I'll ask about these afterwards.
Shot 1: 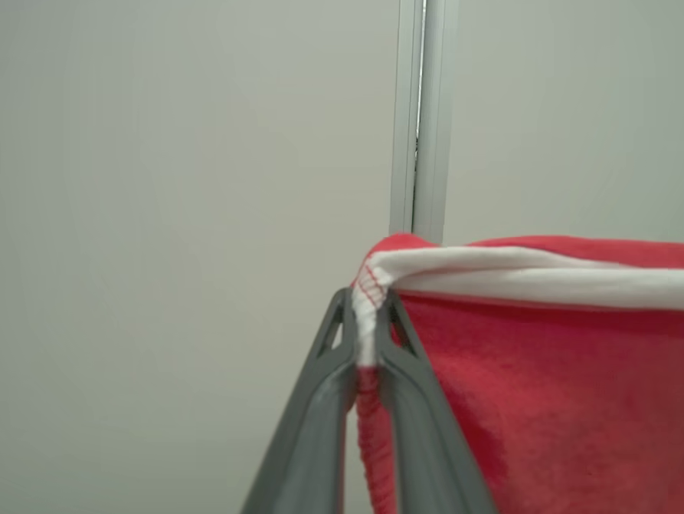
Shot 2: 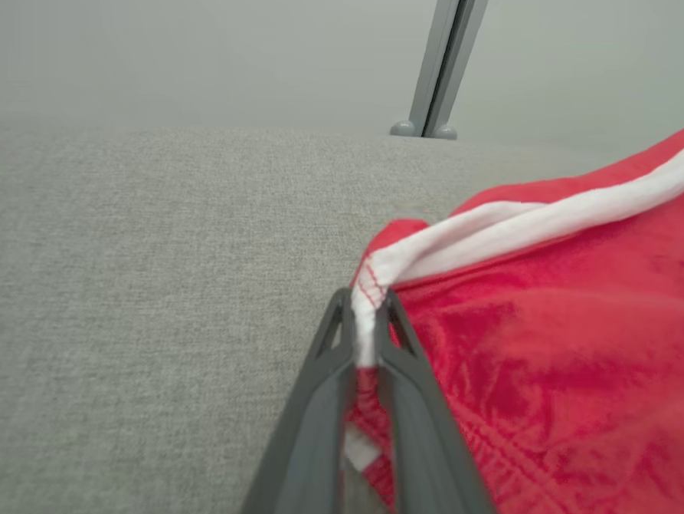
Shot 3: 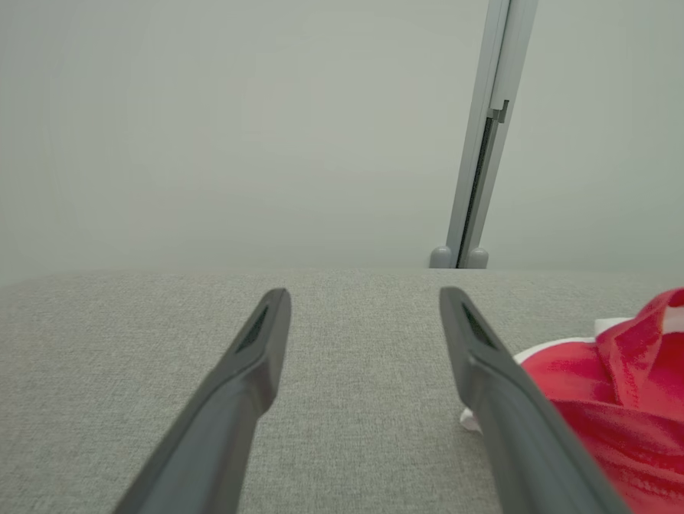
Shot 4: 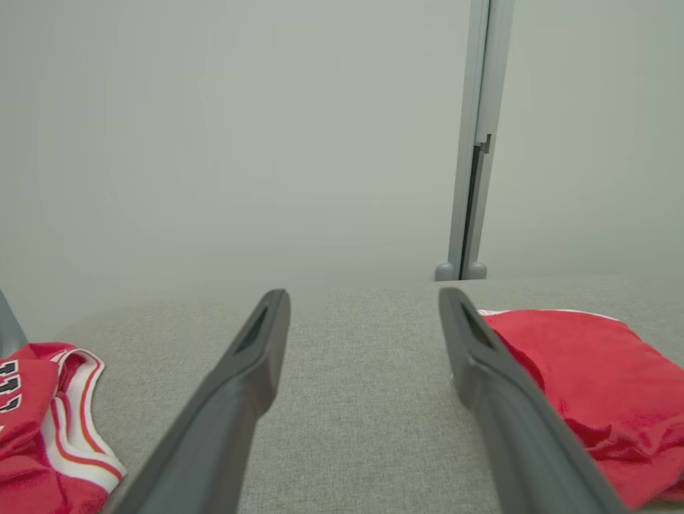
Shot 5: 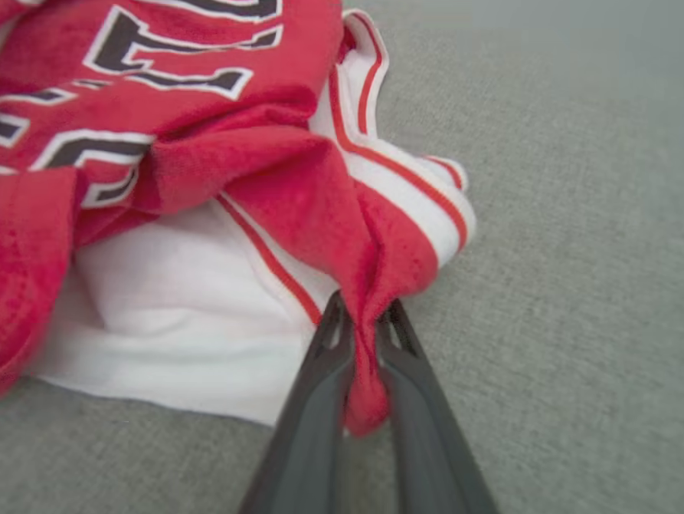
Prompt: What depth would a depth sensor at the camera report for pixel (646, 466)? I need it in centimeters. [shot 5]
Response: 8.3

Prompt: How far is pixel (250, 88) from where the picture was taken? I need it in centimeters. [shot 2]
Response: 54.8

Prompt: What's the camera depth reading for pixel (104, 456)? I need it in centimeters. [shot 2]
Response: 9.8

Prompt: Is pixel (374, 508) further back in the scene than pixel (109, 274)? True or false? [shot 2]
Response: False.

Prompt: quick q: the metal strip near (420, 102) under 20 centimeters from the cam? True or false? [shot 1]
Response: False.

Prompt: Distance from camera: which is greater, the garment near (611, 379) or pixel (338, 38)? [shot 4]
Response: pixel (338, 38)

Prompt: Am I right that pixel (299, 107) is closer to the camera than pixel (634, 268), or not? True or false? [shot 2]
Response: False.

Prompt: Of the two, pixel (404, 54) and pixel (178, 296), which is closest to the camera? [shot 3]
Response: pixel (178, 296)

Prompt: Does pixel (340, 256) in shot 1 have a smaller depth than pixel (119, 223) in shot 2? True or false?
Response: False.

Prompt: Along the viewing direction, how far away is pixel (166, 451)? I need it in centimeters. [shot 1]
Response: 42.9

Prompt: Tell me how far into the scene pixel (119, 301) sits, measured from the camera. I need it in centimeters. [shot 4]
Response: 83.7

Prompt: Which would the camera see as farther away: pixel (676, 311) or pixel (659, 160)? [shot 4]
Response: pixel (659, 160)

